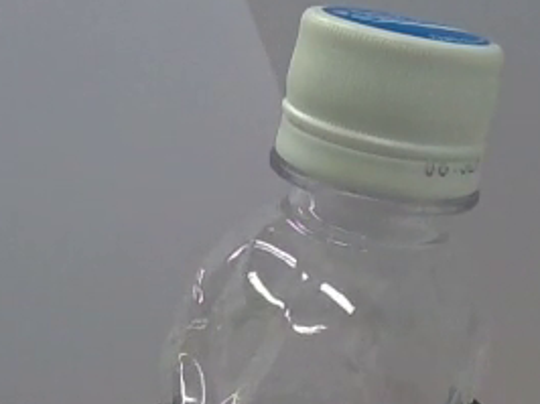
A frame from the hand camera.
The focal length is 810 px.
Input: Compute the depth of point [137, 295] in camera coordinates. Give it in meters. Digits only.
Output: 0.530
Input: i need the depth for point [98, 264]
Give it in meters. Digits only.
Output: 0.519
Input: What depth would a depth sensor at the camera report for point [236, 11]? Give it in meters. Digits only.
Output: 0.442
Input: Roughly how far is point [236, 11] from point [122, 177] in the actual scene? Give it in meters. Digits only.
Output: 0.128
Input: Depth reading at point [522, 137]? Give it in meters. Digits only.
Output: 0.441
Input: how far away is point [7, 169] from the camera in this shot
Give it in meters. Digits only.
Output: 0.493
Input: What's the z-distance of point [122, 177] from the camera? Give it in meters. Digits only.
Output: 0.504
